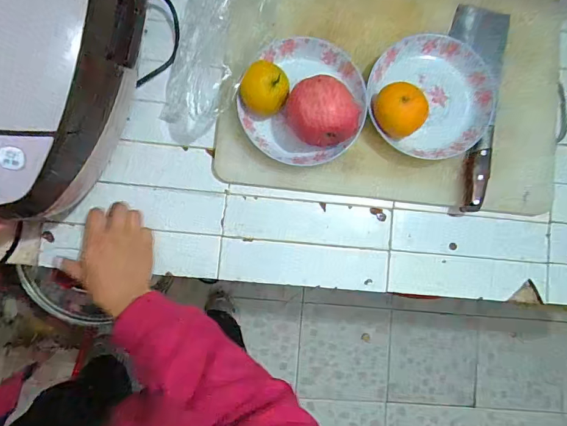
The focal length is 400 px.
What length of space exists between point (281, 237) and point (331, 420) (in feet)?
2.882

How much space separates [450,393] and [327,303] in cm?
47.7

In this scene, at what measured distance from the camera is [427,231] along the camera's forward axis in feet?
1.885

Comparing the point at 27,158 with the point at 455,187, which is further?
the point at 455,187

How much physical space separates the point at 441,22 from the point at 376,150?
21.8 cm

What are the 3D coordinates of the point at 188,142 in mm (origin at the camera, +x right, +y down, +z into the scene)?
(-133, -98, 562)

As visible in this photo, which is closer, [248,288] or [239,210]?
[239,210]

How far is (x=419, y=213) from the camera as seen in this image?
57.5cm

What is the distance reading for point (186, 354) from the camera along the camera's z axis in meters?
0.406

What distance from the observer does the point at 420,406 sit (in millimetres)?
1226

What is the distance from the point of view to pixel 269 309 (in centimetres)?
121.2

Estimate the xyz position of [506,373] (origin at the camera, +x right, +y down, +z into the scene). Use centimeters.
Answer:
(65.7, 47.0, 118.5)

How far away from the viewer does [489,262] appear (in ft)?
1.876

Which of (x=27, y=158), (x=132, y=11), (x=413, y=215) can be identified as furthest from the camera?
(x=413, y=215)

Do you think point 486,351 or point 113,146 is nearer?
point 113,146

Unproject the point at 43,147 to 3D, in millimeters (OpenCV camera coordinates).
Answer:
(-225, -61, 378)

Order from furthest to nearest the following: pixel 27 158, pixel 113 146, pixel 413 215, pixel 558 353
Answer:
pixel 558 353
pixel 413 215
pixel 113 146
pixel 27 158

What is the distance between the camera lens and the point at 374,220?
22.65 inches

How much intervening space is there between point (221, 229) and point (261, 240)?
2.32 inches

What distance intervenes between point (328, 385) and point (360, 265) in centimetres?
79.2

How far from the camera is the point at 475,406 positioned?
123.6 centimetres

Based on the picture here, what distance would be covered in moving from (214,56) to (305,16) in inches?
5.30

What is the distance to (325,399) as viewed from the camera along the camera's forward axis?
1.209 m
